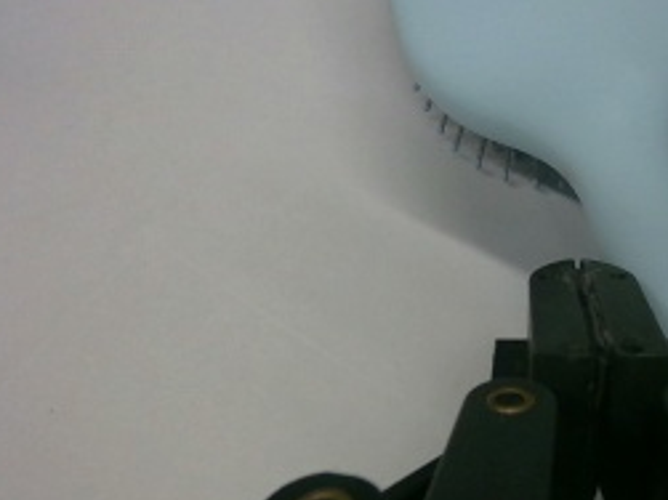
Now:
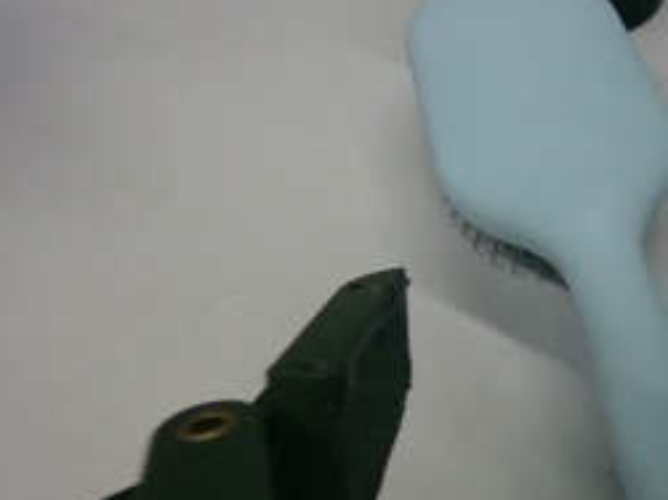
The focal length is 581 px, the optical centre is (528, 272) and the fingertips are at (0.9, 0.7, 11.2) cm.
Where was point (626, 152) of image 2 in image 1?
[653, 23]
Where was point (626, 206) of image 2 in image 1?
[653, 97]
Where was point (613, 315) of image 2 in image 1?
[639, 237]
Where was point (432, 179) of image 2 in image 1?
[399, 63]
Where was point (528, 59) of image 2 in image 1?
out of view
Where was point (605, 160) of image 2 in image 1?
[625, 33]
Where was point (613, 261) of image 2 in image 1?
[636, 168]
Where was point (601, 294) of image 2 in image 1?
[621, 206]
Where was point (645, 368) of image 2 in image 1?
out of view
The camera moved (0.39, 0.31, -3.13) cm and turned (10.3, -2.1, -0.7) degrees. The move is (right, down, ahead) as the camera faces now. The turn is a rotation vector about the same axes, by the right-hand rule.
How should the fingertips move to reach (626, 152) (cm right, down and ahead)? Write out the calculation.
Match in image 1: (653, 23)
Lens distortion: small
With the camera's turn undone = (653, 23) rotated by (-10.3, 2.1, 0.7) degrees = (670, 139)
Parallax in x = 670 - 626 = 44 px
Pixels from centre = 670 - 528 = 142 px
Depth = (focal length * move right - pixels from centre * move ahead) / parallax = (581 * 0.39 - 142 * (-3.13)) / 44 = (226.59 - (-444.46)) / 44 = 671.05 / 44 = 15.3 cm
Right of the camera = (x - centre x) * depth / focal length = (626 - 528) * 15.3 / 581 = 2.6 cm
Down from the camera = (y - centre y) * depth / focal length = (152 - 272) * 15.3 / 581 = -3.2 cm
From the fingertips = (right, down, depth) - fingertips = (2.6, -3.2, 15.3) - (0.9, 0.7, 11.2) = (1.7, -3.9, 4.1) cm
Would the fingertips close on that exact spot? no
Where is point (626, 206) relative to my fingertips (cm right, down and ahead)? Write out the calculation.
Match in image 1: (653, 97)
Lens distortion: small
With the camera's turn undone = (653, 97) rotated by (-10.3, 2.1, 0.7) degrees = (672, 207)
Parallax in x = 672 - 626 = 46 px
Pixels from centre = 672 - 528 = 144 px
Depth = (focal length * move right - pixels from centre * move ahead) / parallax = (581 * 0.39 - 144 * (-3.13)) / 46 = (226.59 - (-450.72)) / 46 = 677.31 / 46 = 14.7 cm
Right of the camera = (x - centre x) * depth / focal length = (626 - 528) * 14.7 / 581 = 2.5 cm
Down from the camera = (y - centre y) * depth / focal length = (206 - 272) * 14.7 / 581 = -1.7 cm
From the fingertips = (right, down, depth) - fingertips = (2.5, -1.7, 14.7) - (0.9, 0.7, 11.2) = (1.6, -2.4, 3.5) cm
Would the fingertips close on that exact spot? no
